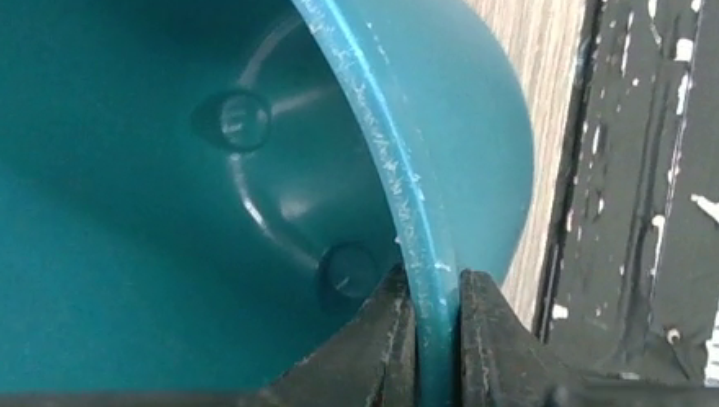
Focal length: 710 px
Estimate how far the spot at (595,210) lies from the spot at (412,378) in the physical scene.
Answer: 13.3 inches
Which has the lower depth value, the spot at (412,378) or the spot at (595,210)?
Answer: the spot at (412,378)
I want to know how far the spot at (623,228) is from the spot at (544,74).
Answer: 4.2 inches
What is the distance between the camera and the spot at (415,149)?
Answer: 4.2 inches
How far away does the spot at (544,74) sit from the point where this was shot?
Answer: 16.6 inches
Say how far the spot at (415,149) is from the spot at (659,187).
Answer: 13.9 inches
At what distance from the camera does the spot at (330,366) appear?
Answer: 3.6 inches
